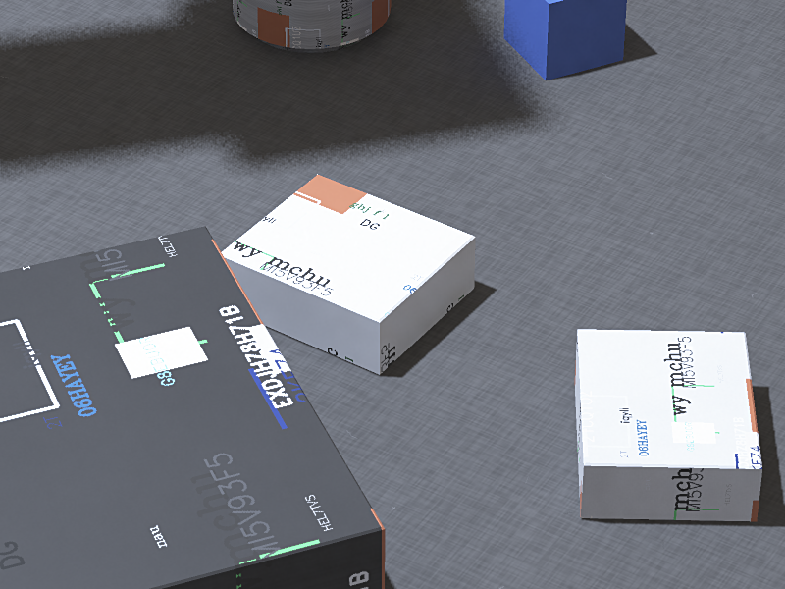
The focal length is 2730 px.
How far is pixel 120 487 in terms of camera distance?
992 millimetres

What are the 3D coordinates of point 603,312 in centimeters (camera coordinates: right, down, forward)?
(9.1, 0.8, 117.9)

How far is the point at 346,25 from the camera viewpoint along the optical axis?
133.5 centimetres

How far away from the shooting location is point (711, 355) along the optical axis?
1.109m

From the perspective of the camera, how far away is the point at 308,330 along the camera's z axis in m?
1.155

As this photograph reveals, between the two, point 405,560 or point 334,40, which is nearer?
point 405,560

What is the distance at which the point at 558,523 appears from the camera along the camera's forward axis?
1.071m

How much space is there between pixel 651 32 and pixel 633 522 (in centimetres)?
36.6

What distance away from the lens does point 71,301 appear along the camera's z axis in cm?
108.1

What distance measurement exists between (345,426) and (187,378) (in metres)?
0.098

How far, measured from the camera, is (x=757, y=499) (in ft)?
3.489

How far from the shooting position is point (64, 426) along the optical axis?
1020 mm

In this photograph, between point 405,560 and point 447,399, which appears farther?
point 447,399

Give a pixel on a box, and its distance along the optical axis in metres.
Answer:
(351, 272), 1.153 metres

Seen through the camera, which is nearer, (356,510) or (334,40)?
(356,510)

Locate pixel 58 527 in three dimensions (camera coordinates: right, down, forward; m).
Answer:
(-0.119, 0.083, 0.975)

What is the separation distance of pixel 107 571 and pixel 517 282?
0.303 metres

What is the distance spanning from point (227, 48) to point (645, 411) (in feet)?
1.198
